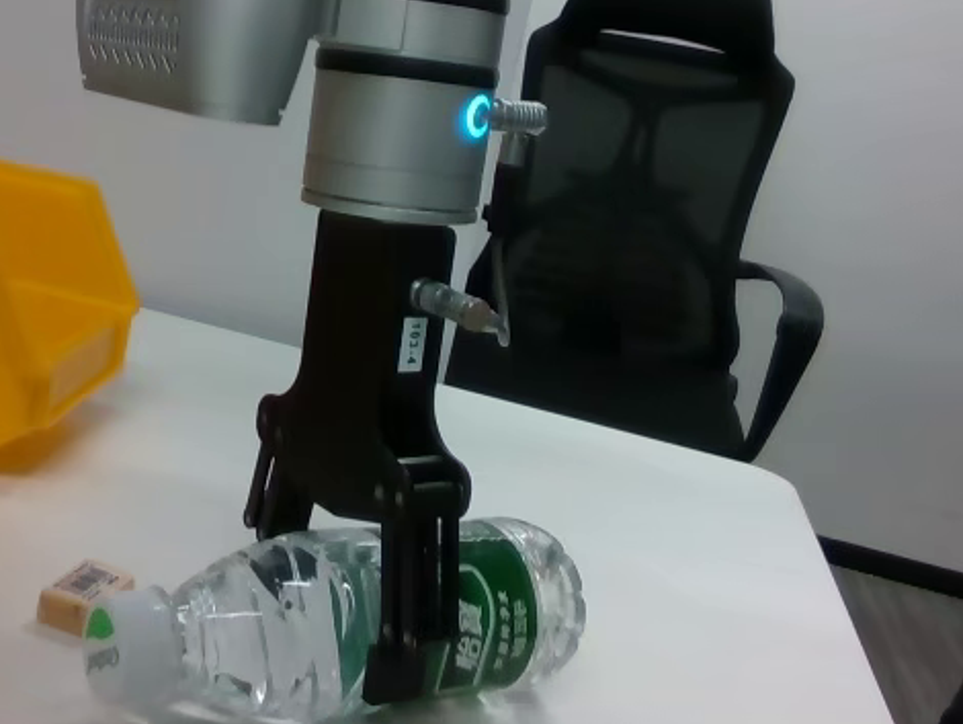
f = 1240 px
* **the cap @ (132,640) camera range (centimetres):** 37.2
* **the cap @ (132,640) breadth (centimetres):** 2.9
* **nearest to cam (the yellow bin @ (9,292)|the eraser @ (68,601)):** eraser
